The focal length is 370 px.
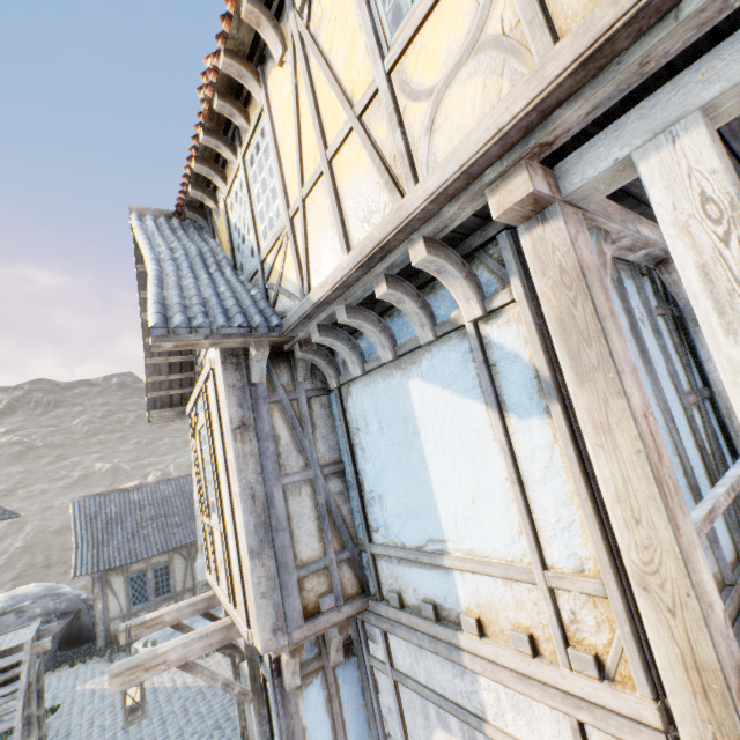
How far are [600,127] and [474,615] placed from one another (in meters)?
3.28

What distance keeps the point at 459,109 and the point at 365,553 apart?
3.98m

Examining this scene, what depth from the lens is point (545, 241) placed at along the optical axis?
205cm

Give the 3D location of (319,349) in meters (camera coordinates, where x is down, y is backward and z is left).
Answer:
(-0.23, -4.13, 0.56)

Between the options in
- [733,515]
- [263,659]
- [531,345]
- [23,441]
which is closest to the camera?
[531,345]

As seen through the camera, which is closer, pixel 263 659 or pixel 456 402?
pixel 456 402

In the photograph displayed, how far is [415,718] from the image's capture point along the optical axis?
11.5 feet

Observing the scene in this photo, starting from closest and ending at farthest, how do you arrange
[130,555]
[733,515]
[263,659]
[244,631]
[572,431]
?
[572,431]
[733,515]
[244,631]
[263,659]
[130,555]

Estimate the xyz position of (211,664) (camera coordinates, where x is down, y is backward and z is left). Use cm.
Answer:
(934, -1175, 505)

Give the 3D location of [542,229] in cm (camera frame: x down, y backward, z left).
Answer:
(-78, -206, -96)

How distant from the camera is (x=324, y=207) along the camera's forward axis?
3.15 metres

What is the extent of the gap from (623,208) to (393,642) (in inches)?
170

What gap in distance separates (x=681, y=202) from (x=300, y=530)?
12.7 ft

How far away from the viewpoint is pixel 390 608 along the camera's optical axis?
3.64 metres

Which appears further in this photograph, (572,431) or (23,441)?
(23,441)

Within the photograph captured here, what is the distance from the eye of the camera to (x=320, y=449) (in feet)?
13.7

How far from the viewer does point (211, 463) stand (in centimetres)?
490

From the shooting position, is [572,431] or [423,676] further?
[423,676]

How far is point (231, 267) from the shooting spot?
498cm

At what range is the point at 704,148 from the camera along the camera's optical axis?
1.52m

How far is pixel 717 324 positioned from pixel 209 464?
18.1 ft

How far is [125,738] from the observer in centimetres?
907

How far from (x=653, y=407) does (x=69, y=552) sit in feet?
183
